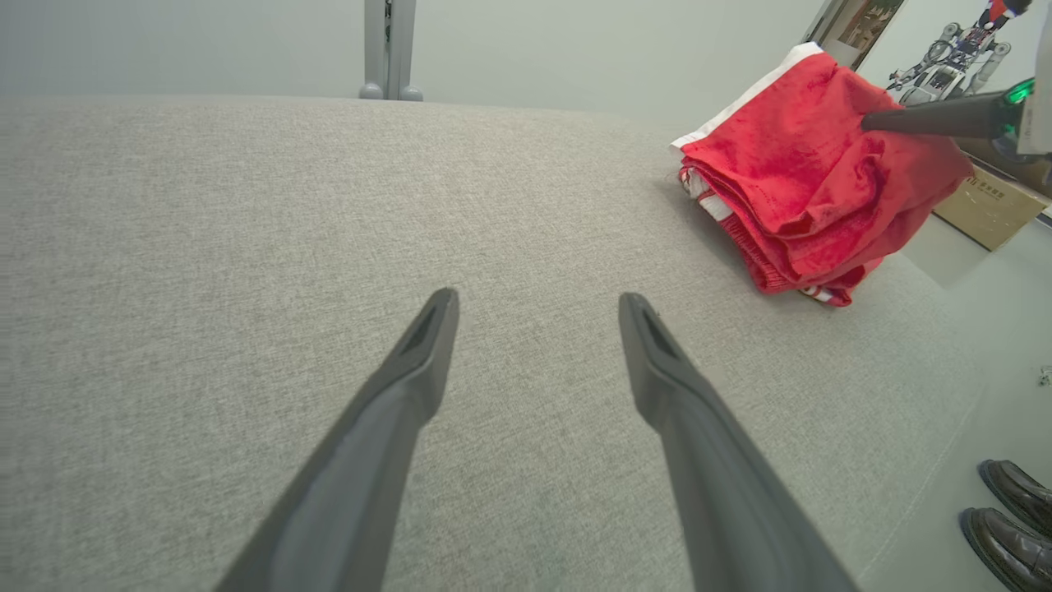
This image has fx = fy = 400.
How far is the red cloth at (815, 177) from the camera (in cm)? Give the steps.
Actual span ≈ 15.8 cm
Edges: (735, 102), (894, 251)
Apparent span = √((894 - 735)² + (251 - 102)²) = 218 px
Depth = focal length · actual span / apparent span = 400 · 15.8 / 218 = 29.0 cm
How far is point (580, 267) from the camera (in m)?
0.248
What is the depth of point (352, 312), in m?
0.182
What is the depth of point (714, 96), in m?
1.033
